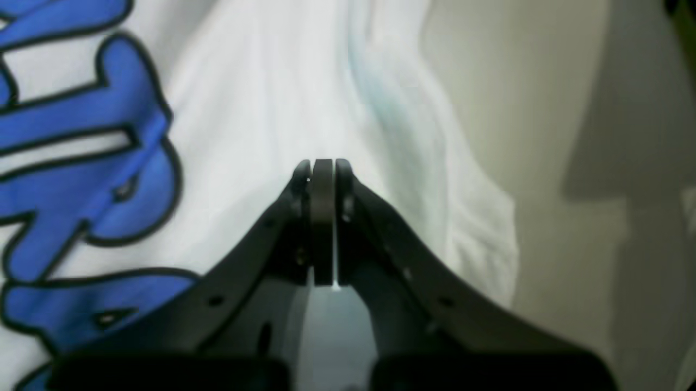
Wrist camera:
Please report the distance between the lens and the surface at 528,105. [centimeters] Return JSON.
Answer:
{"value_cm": 16.3}
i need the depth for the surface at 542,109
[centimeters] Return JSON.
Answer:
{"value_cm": 16.5}
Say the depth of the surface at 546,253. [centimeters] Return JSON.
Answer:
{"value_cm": 16.3}
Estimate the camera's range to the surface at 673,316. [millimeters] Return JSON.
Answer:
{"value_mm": 185}
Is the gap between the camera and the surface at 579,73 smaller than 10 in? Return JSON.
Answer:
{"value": true}
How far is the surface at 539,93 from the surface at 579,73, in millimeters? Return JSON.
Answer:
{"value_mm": 34}
